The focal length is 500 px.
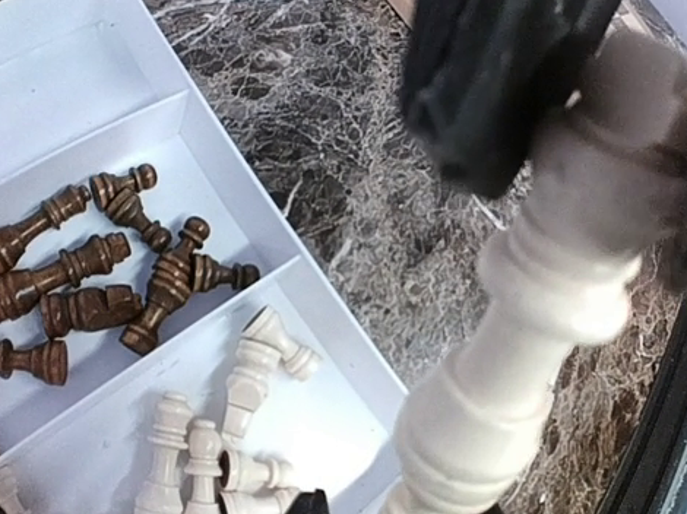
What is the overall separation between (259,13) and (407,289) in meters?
0.168

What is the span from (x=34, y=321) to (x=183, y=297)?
6.1 centimetres

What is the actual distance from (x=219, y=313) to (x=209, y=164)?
0.218ft

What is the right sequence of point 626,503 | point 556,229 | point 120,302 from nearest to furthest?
point 556,229 → point 120,302 → point 626,503

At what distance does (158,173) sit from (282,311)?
0.261 ft

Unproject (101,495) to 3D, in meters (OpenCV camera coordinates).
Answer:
(-0.090, 0.088, 0.157)

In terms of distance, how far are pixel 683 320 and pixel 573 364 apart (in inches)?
5.38

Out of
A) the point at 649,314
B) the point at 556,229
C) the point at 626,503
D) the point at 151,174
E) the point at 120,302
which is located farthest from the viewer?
the point at 649,314

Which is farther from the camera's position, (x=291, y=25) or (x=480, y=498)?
(x=291, y=25)

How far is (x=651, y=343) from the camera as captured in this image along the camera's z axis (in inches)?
11.47

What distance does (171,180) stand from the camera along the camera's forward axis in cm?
20.5

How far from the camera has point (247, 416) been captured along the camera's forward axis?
174 mm

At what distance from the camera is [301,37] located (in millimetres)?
257

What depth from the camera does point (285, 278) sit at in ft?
0.654

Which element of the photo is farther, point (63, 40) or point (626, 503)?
point (626, 503)

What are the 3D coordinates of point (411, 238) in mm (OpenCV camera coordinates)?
(33, -9, 243)

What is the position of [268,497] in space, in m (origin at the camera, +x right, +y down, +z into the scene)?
(-0.029, 0.089, 0.172)

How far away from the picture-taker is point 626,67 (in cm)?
3.3

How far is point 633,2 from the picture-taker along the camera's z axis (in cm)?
46.9

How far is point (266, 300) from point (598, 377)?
198mm

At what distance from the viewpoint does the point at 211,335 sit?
19.1cm

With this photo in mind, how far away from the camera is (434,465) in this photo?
0.054 metres
